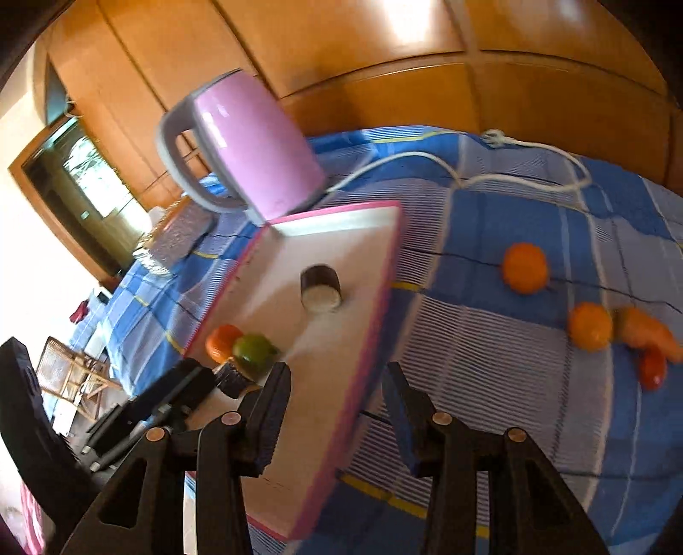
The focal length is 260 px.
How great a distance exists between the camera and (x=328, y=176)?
0.411 m

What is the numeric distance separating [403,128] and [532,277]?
345mm

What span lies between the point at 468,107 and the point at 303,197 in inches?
11.93

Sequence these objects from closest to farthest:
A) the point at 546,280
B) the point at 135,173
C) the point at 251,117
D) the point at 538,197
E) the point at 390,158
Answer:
the point at 546,280 → the point at 538,197 → the point at 251,117 → the point at 390,158 → the point at 135,173

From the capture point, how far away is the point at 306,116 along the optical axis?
43.1 centimetres

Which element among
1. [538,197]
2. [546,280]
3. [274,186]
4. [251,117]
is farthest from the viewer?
[274,186]

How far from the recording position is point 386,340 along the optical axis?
0.195 meters

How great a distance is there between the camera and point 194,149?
62.3cm

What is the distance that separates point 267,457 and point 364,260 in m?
0.209

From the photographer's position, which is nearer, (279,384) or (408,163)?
(279,384)

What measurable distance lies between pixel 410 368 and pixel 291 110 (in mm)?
521

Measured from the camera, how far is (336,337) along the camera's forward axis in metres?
0.212

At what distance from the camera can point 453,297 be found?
197 millimetres

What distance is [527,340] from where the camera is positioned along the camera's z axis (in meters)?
0.151

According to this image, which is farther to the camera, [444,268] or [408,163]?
[408,163]

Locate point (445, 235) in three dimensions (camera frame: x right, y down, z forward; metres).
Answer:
(0.108, -0.061, 0.238)

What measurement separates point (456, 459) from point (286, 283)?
249 millimetres

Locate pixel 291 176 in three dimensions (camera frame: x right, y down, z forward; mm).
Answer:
(-62, -166, 332)

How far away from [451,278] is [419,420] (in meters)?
0.161

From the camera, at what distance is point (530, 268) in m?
0.157

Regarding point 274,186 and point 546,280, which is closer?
point 546,280

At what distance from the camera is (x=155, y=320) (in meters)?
0.385

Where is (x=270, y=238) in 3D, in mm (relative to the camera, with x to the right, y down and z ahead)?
(-88, -79, 338)
